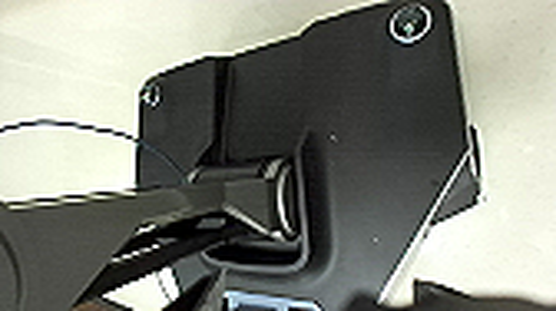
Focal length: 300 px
Query: How much distance separates the camera from the spot at pixel (435, 246) (millimetres)? Tell me briefly.
Result: Around 622 millimeters.
Query: Distance between the spot at pixel (435, 246) and the spot at pixel (14, 259) please
I need it in millimetres. Answer in a sentence.
Result: They're about 671 millimeters apart.
Query: From where this photo was taken, how far away is the spot at pixel (157, 183) (millimetres)? Answer in a sentence.
Result: I'd estimate 633 millimeters.
Query: how far apart the spot at pixel (157, 183) and the spot at pixel (345, 97)
I need it in millimetres. Tell me briefly.
Result: Somewhere around 425 millimeters.
Query: How far apart, point to point, are the spot at pixel (335, 130) and the spot at pixel (230, 282) (millimetres)? Tell me briefly.
Result: Estimated: 308 millimeters.
Query: Is it the spot at pixel (14, 259) or the spot at pixel (511, 140) that's farther from the camera? Answer in a sentence.
Result: The spot at pixel (511, 140) sits farther back.
